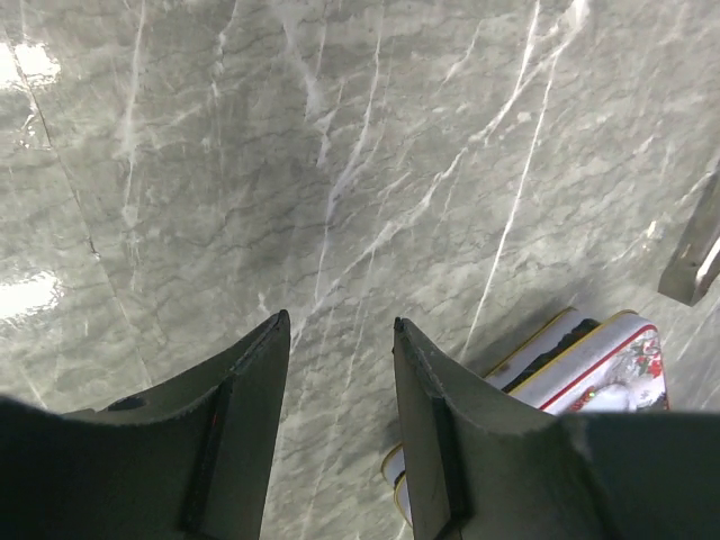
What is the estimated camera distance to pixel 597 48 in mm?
220

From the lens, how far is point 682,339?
0.39 metres

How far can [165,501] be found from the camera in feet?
0.20

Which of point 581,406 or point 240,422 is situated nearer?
point 240,422

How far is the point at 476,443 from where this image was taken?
4.7cm

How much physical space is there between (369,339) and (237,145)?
0.11 m

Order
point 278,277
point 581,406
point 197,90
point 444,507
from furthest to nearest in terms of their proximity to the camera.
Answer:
point 581,406 → point 278,277 → point 197,90 → point 444,507

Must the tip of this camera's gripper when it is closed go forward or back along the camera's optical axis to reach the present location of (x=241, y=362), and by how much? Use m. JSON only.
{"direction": "back", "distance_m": 0.050}

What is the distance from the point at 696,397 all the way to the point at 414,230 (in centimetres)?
43.9

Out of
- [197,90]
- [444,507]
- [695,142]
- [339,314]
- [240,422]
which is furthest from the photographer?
[695,142]

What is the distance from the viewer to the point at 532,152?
22.7cm

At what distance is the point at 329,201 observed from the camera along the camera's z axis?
18.6 centimetres

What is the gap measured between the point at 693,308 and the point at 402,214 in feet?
1.06

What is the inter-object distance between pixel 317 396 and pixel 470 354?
0.324 feet

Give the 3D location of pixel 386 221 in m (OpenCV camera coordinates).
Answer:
(0.013, -0.024, 0.203)

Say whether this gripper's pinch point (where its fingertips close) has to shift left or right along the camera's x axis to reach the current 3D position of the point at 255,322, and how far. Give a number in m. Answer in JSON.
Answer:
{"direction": "left", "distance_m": 0.039}

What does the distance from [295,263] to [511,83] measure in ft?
0.43

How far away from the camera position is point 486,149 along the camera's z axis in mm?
213

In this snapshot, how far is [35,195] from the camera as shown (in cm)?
13.9

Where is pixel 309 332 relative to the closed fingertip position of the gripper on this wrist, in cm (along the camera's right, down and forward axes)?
(-1.7, 1.0, 5.8)

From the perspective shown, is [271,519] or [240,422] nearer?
[240,422]

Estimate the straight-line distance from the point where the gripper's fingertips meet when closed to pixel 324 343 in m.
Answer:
0.07

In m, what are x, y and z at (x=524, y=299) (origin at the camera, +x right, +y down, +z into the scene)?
(0.102, 0.017, 0.269)

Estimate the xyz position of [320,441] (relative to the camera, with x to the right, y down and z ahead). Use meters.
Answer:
(-0.021, 0.091, 0.237)

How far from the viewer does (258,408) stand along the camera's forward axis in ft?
0.34

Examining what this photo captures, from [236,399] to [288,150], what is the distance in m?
0.11

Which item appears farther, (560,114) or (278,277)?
(560,114)
